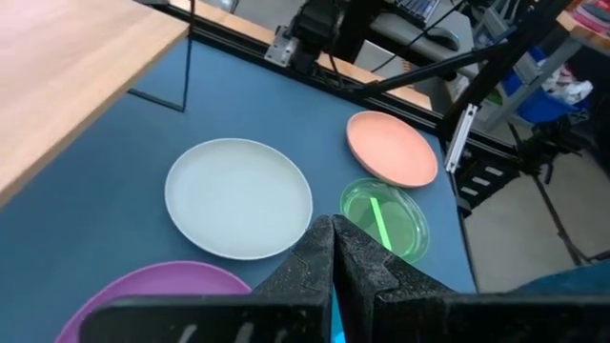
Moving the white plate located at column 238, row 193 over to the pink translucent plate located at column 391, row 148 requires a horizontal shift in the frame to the right.
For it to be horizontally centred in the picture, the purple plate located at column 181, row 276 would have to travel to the right.
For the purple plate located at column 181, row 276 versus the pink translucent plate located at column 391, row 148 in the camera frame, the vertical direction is down.
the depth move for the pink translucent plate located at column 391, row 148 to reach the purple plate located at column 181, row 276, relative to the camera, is closer
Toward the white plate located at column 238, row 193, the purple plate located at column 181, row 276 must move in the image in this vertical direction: up.
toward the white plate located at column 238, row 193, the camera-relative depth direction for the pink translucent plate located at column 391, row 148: closer
